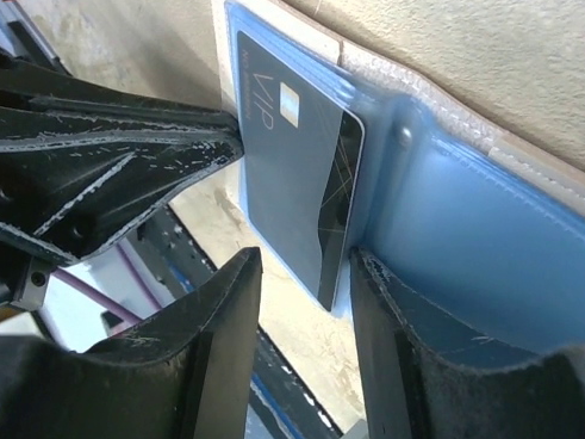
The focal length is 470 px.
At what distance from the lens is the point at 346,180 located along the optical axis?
0.415 feet

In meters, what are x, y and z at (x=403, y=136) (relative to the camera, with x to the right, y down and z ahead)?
(0.027, -0.020, 0.112)

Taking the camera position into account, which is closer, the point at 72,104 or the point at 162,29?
the point at 72,104

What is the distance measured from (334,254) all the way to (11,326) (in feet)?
8.48

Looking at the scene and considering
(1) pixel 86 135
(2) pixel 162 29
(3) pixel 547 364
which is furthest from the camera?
(2) pixel 162 29

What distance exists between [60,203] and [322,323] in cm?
11.6

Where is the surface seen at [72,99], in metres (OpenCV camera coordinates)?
(-0.071, -0.039, 0.151)

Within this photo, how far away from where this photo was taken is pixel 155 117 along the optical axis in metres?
0.16

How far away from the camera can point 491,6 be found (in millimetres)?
83

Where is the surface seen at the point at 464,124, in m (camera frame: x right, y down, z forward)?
(0.037, -0.020, 0.098)

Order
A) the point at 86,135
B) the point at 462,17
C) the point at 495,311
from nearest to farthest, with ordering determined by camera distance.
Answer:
1. the point at 462,17
2. the point at 495,311
3. the point at 86,135

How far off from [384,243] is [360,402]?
0.11 metres

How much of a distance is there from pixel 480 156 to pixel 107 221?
0.466 ft

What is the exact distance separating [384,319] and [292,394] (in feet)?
0.70

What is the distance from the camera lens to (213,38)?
16.3 cm

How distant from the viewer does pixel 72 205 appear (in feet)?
0.56

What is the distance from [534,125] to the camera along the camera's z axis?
8.8 cm

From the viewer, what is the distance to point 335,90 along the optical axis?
4.52 inches

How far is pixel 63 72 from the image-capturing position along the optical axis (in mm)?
339

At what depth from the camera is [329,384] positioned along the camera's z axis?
0.775 feet

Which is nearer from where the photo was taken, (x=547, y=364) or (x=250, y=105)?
(x=547, y=364)

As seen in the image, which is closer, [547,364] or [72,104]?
[547,364]

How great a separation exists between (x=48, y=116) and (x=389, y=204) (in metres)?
0.11
